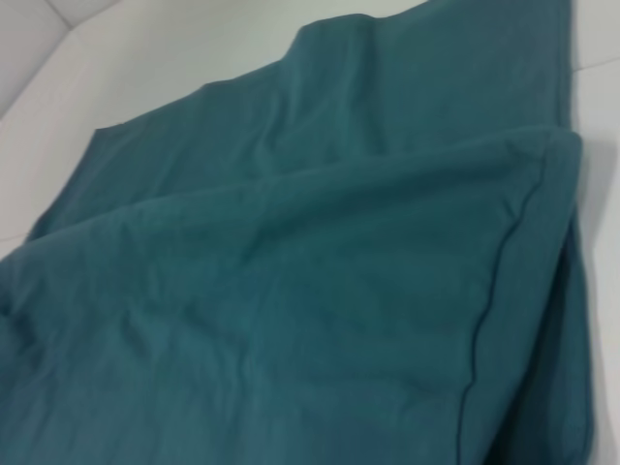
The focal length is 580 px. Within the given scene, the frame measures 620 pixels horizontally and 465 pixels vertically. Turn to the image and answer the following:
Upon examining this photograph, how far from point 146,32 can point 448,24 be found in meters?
0.598

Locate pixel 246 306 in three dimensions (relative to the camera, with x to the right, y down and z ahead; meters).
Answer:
(-0.043, 0.044, 0.368)

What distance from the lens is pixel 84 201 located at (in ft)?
1.958

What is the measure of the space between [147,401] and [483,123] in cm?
26.5

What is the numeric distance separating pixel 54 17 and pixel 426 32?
935 mm

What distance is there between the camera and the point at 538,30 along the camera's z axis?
1.311 ft

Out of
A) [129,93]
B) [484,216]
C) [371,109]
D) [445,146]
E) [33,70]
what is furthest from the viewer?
[33,70]

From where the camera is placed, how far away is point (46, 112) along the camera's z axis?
0.906 m

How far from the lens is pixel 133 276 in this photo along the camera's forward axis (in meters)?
0.451

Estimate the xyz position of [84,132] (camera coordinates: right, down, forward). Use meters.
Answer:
(-0.296, -0.133, 0.761)

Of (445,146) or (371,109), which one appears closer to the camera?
(445,146)

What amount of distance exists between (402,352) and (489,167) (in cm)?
12.4

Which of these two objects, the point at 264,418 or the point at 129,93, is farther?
the point at 129,93

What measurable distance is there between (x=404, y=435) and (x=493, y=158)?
17.1 centimetres

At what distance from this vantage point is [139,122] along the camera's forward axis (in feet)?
2.211

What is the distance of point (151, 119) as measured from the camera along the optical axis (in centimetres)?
66.2

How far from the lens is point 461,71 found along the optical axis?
0.417 metres

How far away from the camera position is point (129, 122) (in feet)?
2.267

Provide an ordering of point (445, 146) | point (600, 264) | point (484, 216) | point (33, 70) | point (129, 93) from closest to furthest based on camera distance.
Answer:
1. point (600, 264)
2. point (484, 216)
3. point (445, 146)
4. point (129, 93)
5. point (33, 70)

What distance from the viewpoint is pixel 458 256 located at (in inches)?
12.27

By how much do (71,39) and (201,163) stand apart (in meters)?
0.780

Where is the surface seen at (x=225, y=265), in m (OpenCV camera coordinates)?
(-0.062, 0.021, 0.404)

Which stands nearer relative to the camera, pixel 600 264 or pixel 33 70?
pixel 600 264
